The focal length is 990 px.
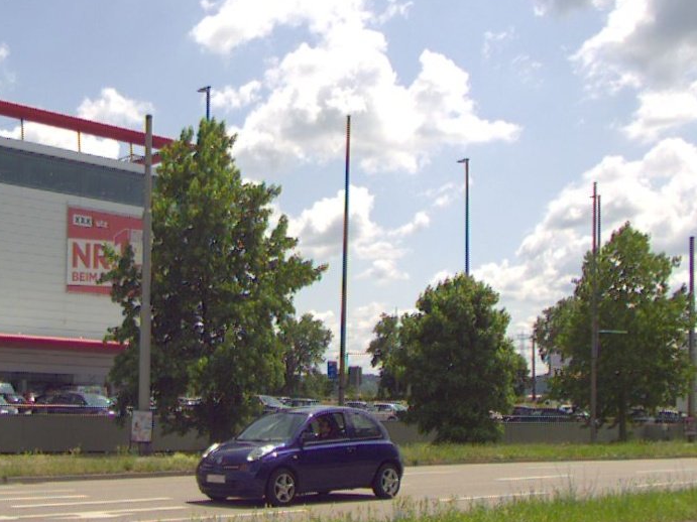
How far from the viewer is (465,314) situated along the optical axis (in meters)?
40.7

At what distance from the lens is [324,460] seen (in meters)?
16.0

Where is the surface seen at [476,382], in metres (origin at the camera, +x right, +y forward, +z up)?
(4.95, 41.17, -4.70)

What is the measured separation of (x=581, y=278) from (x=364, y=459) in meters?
35.4

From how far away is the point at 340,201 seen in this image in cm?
3622

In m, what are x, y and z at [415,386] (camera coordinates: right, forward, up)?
(2.65, 42.32, -5.05)

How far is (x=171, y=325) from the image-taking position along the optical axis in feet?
105

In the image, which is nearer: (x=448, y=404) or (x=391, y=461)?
(x=391, y=461)

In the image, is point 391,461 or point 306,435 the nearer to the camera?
point 306,435

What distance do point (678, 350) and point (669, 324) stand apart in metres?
1.79

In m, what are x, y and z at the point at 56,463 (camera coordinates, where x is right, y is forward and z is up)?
(-6.48, 21.28, -4.30)

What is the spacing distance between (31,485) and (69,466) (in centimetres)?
464

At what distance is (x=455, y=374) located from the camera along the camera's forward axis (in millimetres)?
40391

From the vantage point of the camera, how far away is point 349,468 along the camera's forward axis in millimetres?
16440

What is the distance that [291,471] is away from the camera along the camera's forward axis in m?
15.3

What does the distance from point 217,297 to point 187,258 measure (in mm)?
1546

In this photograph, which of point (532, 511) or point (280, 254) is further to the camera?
point (280, 254)

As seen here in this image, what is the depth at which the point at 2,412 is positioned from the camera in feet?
105

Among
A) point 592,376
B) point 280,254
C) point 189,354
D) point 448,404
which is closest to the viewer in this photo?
point 189,354

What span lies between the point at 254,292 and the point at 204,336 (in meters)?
2.99

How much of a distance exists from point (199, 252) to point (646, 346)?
26.8m

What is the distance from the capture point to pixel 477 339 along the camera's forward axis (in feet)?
137

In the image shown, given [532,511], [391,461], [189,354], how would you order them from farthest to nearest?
[189,354] > [391,461] > [532,511]
